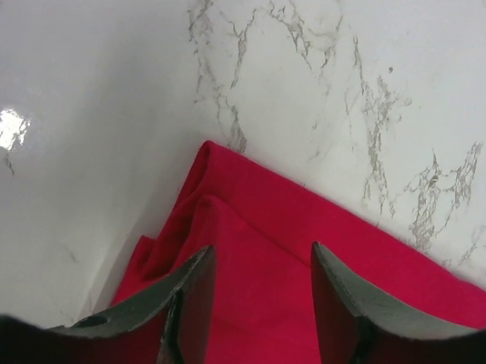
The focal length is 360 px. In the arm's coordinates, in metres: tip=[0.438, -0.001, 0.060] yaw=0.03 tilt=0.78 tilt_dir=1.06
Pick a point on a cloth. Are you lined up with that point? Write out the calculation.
Cloth: at (269, 218)
Going straight down, the gripper lands at: (230, 232)
Gap right in the image ≈ 0.024 m
Gap up in the image ≈ 0.003 m
Image right, in the arm's axes = (cos(yaw), sin(yaw)) = (cos(0.03), sin(0.03)) = (1.000, 0.030)
Image up, in the arm's axes = (-sin(yaw), cos(yaw)) = (-0.030, 1.000)
Move = gap right · image right + gap up · image up = 0.024 · (1.000, 0.030) + 0.003 · (-0.030, 1.000) = (0.024, 0.004) m
Target = tip + move = (0.438, -0.001) + (0.024, 0.004) = (0.462, 0.003) m
Length of the move = √(0.024² + 0.004²) = 0.024 m
Lined up (within 0.02 m)? 0.024 ≥ 0.02, so no
